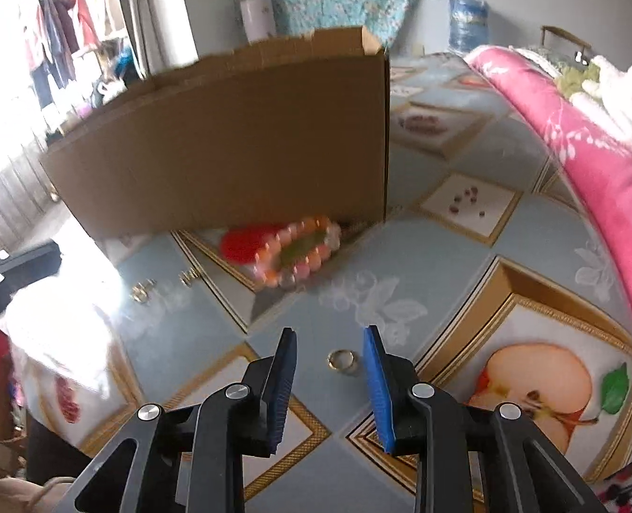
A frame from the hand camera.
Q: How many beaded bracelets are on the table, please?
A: One bracelet
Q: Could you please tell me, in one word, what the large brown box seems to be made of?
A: Cardboard
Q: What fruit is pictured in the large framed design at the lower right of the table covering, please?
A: A halved apple
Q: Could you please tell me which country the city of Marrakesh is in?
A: Morocco
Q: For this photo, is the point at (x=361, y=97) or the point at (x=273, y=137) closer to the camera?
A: The point at (x=361, y=97)
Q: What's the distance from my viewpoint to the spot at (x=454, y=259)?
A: Approx. 158 millimeters
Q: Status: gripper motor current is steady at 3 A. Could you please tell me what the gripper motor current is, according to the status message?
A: The gripper motor current is 3 A.
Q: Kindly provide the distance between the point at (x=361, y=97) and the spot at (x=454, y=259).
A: Approx. 105 millimeters
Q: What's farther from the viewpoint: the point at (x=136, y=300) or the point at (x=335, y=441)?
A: The point at (x=136, y=300)
